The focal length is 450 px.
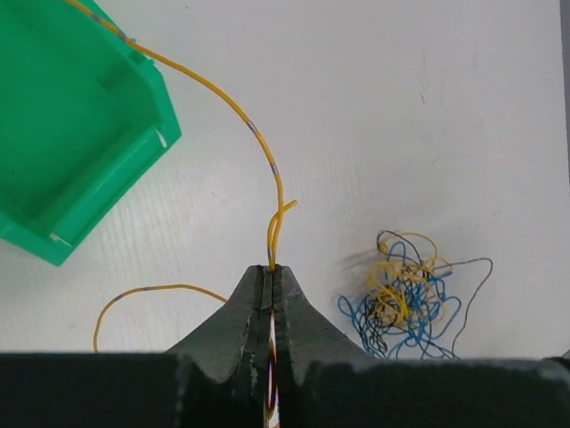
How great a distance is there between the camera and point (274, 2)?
37.7cm

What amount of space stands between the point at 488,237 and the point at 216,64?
0.397 metres

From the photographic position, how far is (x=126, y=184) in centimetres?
28.9

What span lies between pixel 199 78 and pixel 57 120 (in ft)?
0.352

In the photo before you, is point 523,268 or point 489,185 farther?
point 523,268

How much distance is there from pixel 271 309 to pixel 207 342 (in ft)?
0.080

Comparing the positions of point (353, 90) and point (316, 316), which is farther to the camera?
point (353, 90)

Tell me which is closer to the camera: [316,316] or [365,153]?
[316,316]

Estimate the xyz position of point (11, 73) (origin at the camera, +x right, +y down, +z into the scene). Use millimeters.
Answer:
(-172, -88, 277)

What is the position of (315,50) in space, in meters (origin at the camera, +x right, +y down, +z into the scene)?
(0.027, -0.146, 0.403)

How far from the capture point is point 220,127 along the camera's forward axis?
1.173 ft

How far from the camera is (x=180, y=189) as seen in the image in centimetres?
34.3

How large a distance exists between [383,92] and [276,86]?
12.5 cm

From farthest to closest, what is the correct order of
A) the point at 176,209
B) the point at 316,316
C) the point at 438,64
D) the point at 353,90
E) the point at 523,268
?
1. the point at 523,268
2. the point at 438,64
3. the point at 353,90
4. the point at 176,209
5. the point at 316,316

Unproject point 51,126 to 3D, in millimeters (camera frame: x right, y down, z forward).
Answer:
(-154, -57, 290)

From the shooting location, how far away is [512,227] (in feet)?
1.915

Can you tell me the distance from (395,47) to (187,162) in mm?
250

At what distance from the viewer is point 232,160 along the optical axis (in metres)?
0.365

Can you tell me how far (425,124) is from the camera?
48.3 centimetres

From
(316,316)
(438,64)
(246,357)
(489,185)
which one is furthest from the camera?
(489,185)

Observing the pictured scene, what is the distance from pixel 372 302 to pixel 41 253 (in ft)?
1.000

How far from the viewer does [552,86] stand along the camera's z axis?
60.8 centimetres

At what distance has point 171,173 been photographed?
0.339m
